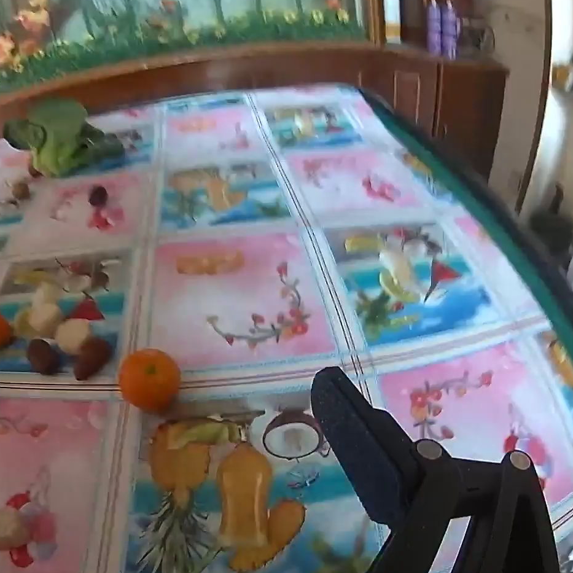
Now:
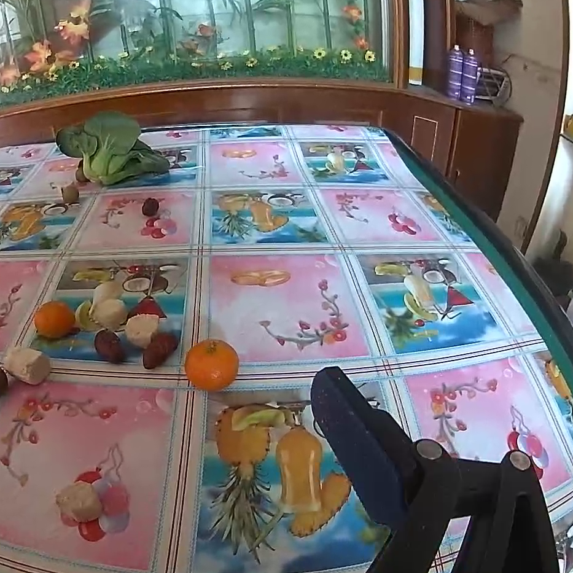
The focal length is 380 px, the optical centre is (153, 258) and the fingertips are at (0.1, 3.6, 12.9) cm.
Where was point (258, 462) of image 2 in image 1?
[196, 487]
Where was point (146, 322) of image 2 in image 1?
[76, 327]
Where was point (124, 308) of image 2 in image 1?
[59, 312]
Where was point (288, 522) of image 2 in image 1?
[227, 557]
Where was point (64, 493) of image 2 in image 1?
out of view
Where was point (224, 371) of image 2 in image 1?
[156, 381]
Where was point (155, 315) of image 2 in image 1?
[87, 318]
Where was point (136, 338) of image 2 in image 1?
[67, 346]
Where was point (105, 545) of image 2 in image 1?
[33, 572]
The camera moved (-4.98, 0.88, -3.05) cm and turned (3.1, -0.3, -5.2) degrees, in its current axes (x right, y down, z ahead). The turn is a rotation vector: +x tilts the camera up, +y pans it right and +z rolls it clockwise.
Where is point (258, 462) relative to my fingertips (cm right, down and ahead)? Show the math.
Same point in image 1: (196, 487)
Lens distortion: too large to triangulate
Depth by eye ≈ 19.2 cm
Right of the camera ≈ 6.1 cm
Down from the camera ≈ 11.9 cm
From the fingertips = (right, down, depth) - fingertips = (6.1, 11.9, 19.2) - (0.1, 3.6, 12.9) = (6.0, 8.3, 6.3) cm
Between the fingers? no
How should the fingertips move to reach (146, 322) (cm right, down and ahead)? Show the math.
Same point in image 1: (76, 327)
Lens distortion: small
Corrected for the turn = (76, 327) rotated by (-3.1, 0.3, 5.2) degrees = (70, 341)
Parallax in x = 70 - 146 = -76 px
Pixels from centre = 70 - 153 = -83 px
Depth = (focal length · move right - pixels from centre · move ahead) / parallax = (380 · (-4.98) - (-83) · (-3.05)) / (-76) = (-1892.4 - 253.15) / (-76) = -2145.55 / (-76) = 28.2 cm
Right of the camera = (x - centre x) · depth / focal length = (146 - 153) · 28.2 / 380 = -0.5 cm
Down from the camera = (y - centre y) · depth / focal length = (322 - 258) · 28.2 / 380 = 4.7 cm
From the fingertips = (right, down, depth) - fingertips = (-0.5, 4.7, 28.2) - (0.1, 3.6, 12.9) = (-0.6, 1.1, 15.3) cm
Between the fingers? no
